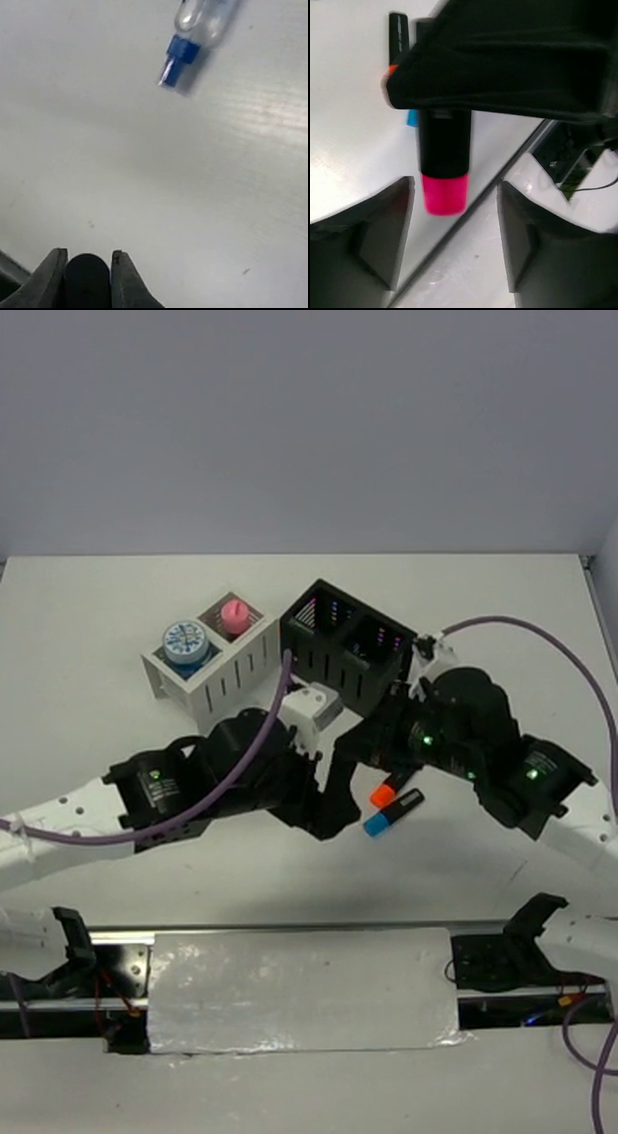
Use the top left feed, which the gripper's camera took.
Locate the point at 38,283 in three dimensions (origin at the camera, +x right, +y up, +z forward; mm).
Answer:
(-27, -30, 108)

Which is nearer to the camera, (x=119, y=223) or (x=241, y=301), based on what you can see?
(x=241, y=301)

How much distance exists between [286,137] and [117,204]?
0.541 ft

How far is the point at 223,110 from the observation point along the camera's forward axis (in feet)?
1.228

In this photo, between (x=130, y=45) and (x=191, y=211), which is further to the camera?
(x=130, y=45)

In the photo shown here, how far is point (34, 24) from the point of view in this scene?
53.1 cm

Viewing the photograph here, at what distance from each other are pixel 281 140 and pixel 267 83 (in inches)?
1.70

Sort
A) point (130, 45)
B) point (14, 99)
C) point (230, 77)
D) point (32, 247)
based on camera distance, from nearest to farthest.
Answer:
point (230, 77), point (130, 45), point (32, 247), point (14, 99)

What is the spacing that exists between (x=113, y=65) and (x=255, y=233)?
205 mm

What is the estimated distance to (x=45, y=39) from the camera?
0.518 metres

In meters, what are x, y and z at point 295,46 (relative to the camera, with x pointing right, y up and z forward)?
(0.095, 0.072, 0.344)

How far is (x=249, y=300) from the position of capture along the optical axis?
0.344 m

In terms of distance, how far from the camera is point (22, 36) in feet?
1.787

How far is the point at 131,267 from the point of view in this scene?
12.5 centimetres

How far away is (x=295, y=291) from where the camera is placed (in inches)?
12.75

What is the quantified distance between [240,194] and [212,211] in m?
0.027

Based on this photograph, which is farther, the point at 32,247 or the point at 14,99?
the point at 14,99

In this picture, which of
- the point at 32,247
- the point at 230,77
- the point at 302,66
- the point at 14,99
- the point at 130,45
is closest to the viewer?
the point at 302,66

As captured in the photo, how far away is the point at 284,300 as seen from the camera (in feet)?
1.076

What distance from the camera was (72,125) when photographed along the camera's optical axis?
479 millimetres

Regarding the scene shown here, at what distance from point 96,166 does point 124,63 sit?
9.7 centimetres

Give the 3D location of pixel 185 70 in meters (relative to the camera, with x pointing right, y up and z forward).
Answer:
(0.025, 0.067, 0.399)
